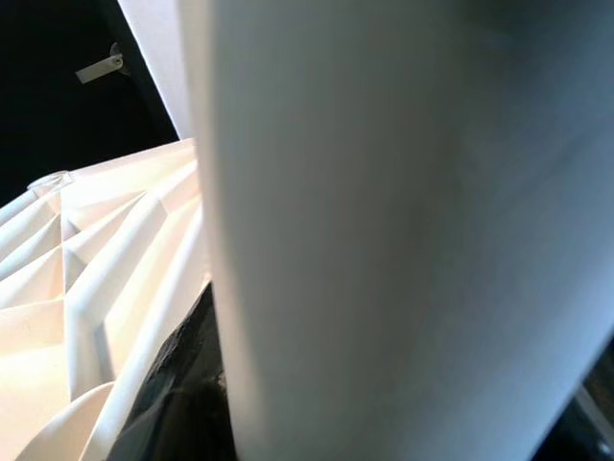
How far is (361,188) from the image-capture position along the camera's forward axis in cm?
5.8

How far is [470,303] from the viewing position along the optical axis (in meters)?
0.061

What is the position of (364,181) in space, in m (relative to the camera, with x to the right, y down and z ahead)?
(0.008, -0.006, 0.058)

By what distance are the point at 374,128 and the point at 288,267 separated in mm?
25

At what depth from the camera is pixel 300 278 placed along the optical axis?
0.062 meters

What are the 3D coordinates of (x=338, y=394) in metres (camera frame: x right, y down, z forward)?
(0.005, 0.028, 0.065)

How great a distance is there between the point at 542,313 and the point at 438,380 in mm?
20

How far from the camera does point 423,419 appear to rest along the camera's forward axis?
6.6 cm

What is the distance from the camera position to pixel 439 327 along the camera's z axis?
0.062 metres

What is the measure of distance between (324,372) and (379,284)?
18 millimetres

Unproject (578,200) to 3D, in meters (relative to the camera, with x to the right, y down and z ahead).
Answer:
(0.039, -0.004, 0.057)

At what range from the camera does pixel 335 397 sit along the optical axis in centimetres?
6.5

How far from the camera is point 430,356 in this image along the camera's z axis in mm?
63

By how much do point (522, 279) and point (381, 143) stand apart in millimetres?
31

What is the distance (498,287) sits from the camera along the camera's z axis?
6.0 cm

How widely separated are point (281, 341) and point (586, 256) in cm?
5.0

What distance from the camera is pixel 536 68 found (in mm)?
51
